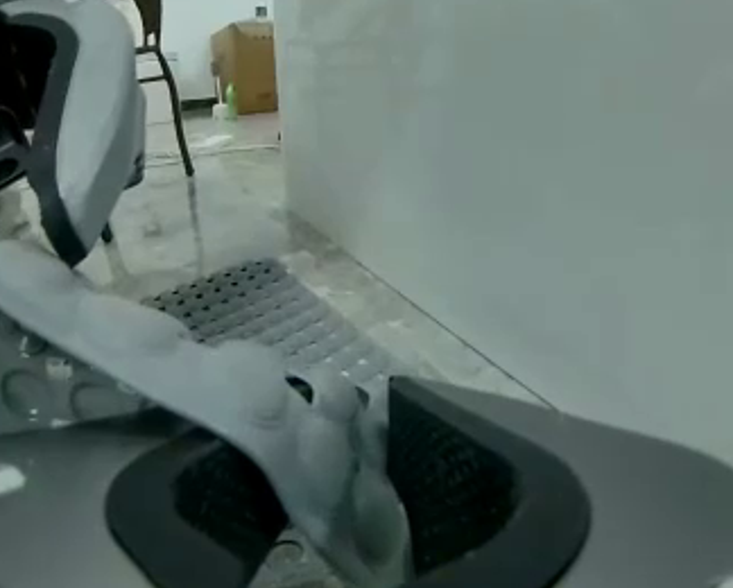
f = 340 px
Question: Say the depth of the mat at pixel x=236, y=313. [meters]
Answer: 0.460 metres.

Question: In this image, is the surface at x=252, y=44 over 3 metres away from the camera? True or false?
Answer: False.

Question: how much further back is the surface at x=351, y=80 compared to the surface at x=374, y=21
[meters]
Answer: 0.080 metres.

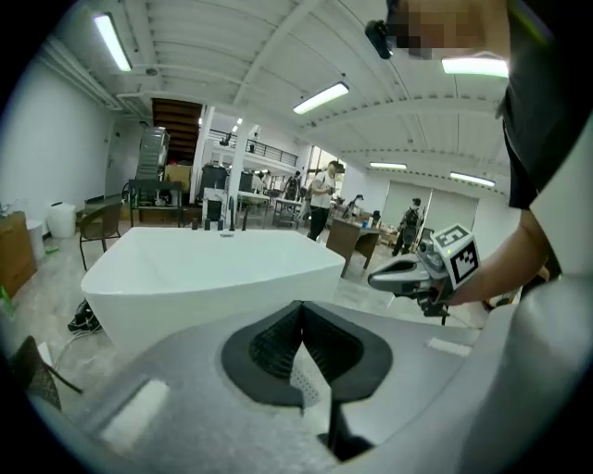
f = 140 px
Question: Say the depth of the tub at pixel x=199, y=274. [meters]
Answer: 0.496 metres.

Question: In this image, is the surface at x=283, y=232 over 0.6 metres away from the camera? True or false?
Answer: True.

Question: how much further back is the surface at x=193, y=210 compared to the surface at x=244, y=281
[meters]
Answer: 1.990 metres.

